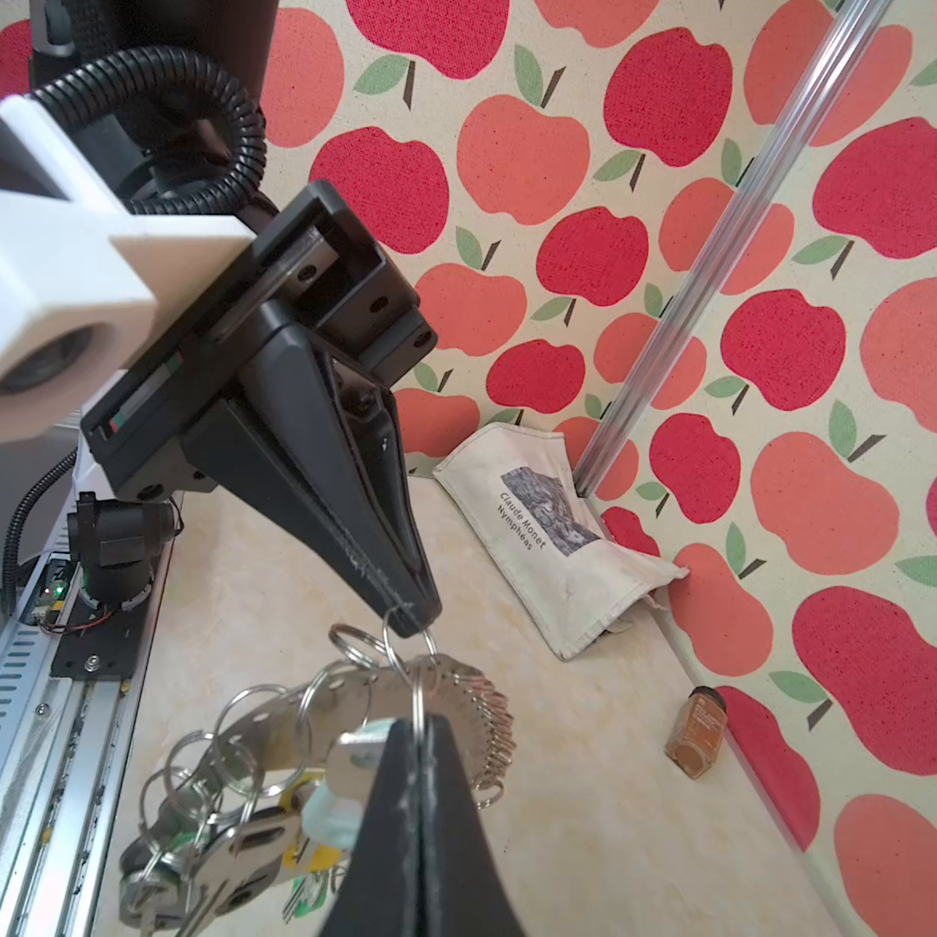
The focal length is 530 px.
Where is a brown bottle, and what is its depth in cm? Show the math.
Position in the image: (692, 746)
Endpoints: (684, 770), (715, 690)
Size in pixels = sqrt((715 - 684)^2 + (770 - 690)^2) = 86 px
Real size: about 10.7 cm
Depth = focal length * real size / size in pixels = 530 * 10.7 / 86 = 65.9 cm
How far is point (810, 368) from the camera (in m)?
0.69
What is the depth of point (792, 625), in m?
0.67
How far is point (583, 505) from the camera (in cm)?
99.1
